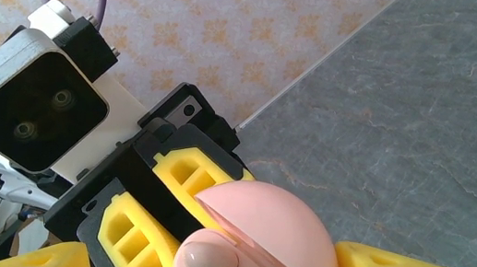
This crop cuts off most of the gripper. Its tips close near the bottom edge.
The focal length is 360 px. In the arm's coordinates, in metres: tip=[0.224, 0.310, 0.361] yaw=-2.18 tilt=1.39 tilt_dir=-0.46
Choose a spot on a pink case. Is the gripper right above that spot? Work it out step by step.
Pink case: at (280, 241)
Going straight down, the gripper lands at: (216, 263)
Error right in the picture ~ 0.021 m
Error up in the picture ~ -0.002 m
Picture right, in the arm's axes = (cos(yaw), sin(yaw)) = (cos(-2.18), sin(-2.18)) = (-0.572, -0.820)
Picture up, in the arm's axes = (-sin(yaw), cos(yaw)) = (0.820, -0.572)
Move = error right * picture right + error up * picture up = 0.021 * (-0.572, -0.820) + (-0.002) * (0.820, -0.572) = (-0.014, -0.016) m
Target = tip + move = (0.224, 0.310) + (-0.014, -0.016) = (0.210, 0.294) m
Distance to move = sqrt((-0.014)**2 + (-0.016)**2) = 0.021 m
Lined up (within 0.02 m)? 0.021 >= 0.02, so no
